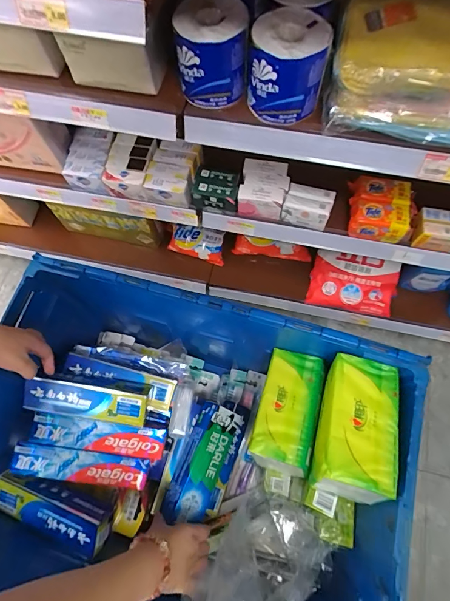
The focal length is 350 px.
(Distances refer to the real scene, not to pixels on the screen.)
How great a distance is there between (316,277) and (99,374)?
0.730m

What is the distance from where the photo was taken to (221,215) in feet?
2.688

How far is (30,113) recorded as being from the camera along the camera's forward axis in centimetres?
60.8

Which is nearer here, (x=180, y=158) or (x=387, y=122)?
(x=387, y=122)

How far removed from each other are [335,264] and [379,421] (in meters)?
0.702

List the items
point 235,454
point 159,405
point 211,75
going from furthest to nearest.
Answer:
point 235,454 → point 159,405 → point 211,75

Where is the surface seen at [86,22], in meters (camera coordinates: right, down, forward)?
(-0.167, -0.336, 0.419)

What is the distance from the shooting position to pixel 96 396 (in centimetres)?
54.1

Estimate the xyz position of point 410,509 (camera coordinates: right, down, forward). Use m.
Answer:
(0.216, 0.243, 0.404)

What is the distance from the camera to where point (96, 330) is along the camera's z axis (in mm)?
725

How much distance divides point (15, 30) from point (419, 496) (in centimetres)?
143.3

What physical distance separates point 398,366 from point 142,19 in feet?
1.739

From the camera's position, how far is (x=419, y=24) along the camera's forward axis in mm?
462

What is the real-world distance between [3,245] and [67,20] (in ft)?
3.248

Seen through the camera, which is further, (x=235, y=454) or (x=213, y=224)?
(x=213, y=224)

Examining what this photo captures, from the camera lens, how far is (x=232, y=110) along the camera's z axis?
567mm

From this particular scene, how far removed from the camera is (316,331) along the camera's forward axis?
1.536 ft

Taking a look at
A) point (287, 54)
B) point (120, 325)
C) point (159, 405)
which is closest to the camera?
point (287, 54)

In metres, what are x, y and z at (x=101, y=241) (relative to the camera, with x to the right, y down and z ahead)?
(-0.433, -0.208, 1.218)

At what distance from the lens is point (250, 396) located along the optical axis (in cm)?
68.7

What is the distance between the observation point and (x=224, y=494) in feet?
2.054

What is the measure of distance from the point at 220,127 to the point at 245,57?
102 mm

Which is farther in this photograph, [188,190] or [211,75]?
[188,190]
